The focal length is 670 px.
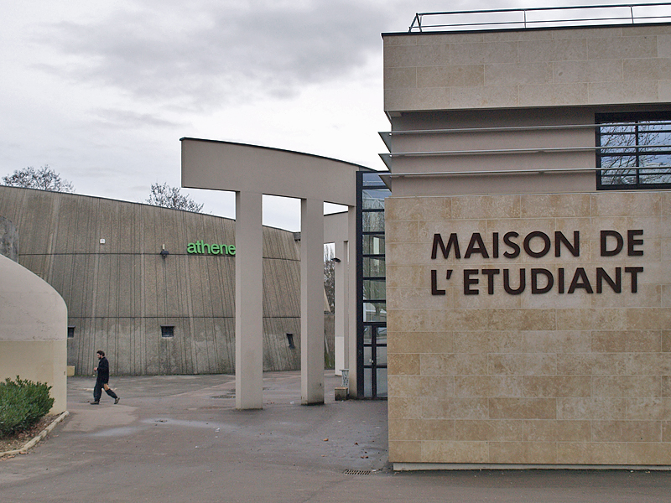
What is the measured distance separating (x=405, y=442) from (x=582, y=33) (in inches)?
283

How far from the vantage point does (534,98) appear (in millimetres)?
10906

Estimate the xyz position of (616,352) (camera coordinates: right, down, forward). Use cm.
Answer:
(435, 157, 1038)

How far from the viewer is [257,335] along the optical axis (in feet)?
61.4

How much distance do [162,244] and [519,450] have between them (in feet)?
90.7

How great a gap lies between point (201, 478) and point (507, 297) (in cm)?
560

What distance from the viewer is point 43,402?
14.8 m

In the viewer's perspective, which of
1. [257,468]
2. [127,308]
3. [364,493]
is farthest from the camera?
[127,308]

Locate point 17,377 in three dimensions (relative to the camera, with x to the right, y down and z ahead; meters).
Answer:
(-7.09, 2.81, 14.91)

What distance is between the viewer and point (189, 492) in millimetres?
9609

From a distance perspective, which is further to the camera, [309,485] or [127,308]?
[127,308]

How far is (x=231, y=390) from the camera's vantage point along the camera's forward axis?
25.7 m

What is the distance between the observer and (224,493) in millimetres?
9539

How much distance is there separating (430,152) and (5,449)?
30.9 feet

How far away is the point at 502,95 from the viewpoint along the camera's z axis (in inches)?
432

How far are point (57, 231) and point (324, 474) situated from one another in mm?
27373

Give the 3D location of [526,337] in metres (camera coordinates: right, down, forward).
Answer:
(3.01, 1.35, 10.54)

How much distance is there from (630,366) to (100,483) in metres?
8.34

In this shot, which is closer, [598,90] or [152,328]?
[598,90]

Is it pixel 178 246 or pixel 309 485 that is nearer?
pixel 309 485

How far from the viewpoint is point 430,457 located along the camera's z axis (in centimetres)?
1044

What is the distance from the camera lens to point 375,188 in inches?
886

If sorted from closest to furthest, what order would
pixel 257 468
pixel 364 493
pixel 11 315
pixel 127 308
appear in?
pixel 364 493 → pixel 257 468 → pixel 11 315 → pixel 127 308
